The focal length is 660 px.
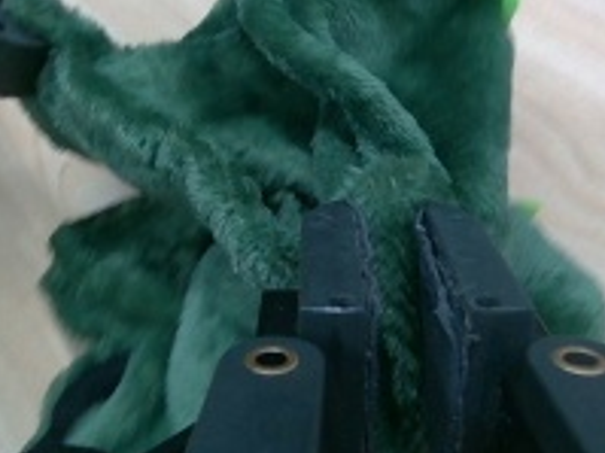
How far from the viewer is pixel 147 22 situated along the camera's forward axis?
0.298 metres

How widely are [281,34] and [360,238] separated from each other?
0.167 ft

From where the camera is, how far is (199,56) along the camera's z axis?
0.485ft

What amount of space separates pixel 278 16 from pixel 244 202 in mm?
38

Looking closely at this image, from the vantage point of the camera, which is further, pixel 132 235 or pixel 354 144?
pixel 132 235

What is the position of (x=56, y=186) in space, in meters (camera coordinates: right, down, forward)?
(-0.092, -0.015, 0.250)

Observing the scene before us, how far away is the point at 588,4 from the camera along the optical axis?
0.845ft

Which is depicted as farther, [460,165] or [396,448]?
[460,165]

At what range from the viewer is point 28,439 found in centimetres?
19.4

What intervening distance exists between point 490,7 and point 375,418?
0.100 meters

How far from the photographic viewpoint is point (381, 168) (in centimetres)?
10.6

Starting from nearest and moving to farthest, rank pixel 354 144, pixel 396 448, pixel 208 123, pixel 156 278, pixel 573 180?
pixel 396 448 → pixel 354 144 → pixel 208 123 → pixel 156 278 → pixel 573 180

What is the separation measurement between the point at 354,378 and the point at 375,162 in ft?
0.139

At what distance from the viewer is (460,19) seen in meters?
0.145

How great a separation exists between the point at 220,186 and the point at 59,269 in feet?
0.337

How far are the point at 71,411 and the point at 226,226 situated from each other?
0.100m

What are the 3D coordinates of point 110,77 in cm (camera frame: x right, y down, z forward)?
(-4.5, -3.5, 15.7)

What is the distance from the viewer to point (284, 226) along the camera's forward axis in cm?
11.4

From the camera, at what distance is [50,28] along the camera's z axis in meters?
0.165

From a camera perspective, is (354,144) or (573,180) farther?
(573,180)

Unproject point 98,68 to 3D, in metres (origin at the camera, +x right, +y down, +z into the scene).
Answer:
(-0.049, -0.039, 0.162)

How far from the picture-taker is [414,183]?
0.105 metres

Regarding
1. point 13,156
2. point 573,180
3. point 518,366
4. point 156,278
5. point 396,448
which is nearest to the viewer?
point 518,366
